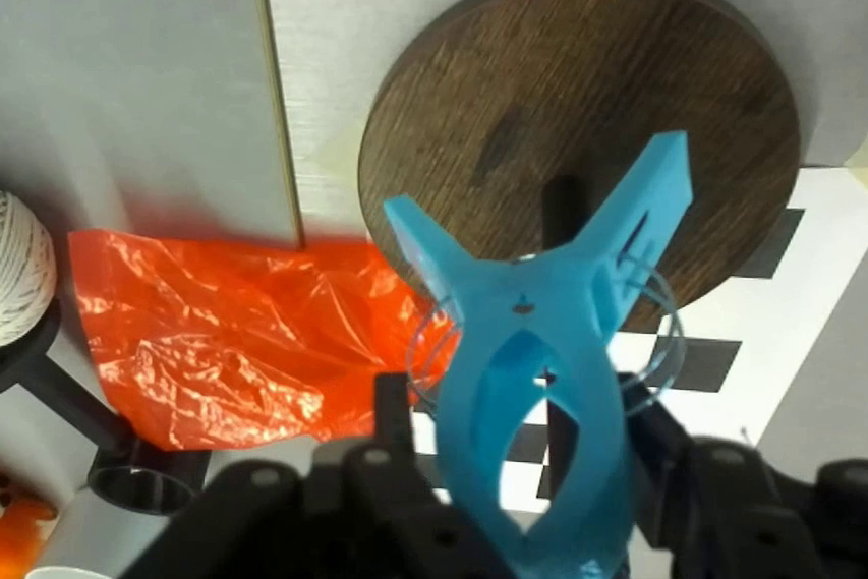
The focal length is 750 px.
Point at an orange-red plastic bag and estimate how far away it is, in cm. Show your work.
Position in the image: (248, 333)
Edge pixels: (88, 337), (407, 352)
Size in the image = sqrt((407 - 88)^2 + (352 - 337)^2) = 319 px
True size ≈ 16.1 cm
Depth = focal length * true size / size in the image = 750 * 16.1 / 319 = 37.9 cm
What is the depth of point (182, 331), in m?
0.37
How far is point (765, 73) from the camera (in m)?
0.25
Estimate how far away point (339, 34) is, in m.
0.28
